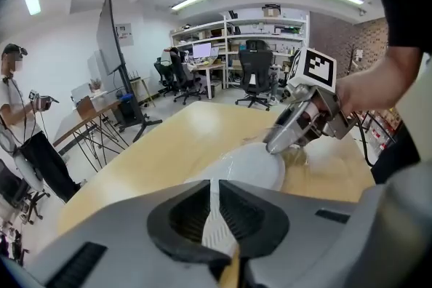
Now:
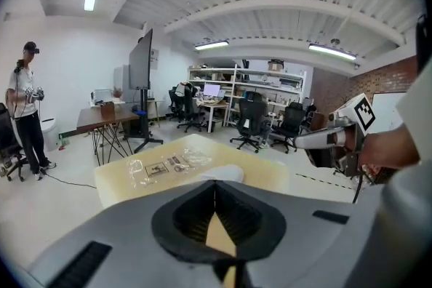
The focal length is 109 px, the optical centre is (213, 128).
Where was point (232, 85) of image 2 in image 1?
[224, 40]
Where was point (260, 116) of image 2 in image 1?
[266, 68]
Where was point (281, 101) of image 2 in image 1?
[284, 50]
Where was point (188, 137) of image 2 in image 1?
[187, 109]
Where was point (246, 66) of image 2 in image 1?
[235, 17]
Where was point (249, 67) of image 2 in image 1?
[239, 17]
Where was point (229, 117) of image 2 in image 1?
[228, 77]
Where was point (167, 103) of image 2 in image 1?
[156, 78]
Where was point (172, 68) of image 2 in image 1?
[150, 38]
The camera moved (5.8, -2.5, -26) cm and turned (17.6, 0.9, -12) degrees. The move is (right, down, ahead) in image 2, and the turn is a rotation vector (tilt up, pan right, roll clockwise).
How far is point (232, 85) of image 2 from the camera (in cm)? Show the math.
Same point in image 1: (224, 40)
Lens distortion: too large to triangulate
Estimated depth ≈ 335.3 cm
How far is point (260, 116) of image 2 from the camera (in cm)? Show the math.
Same point in image 1: (266, 68)
Lens distortion: too large to triangulate
Estimated depth ≈ 183.6 cm
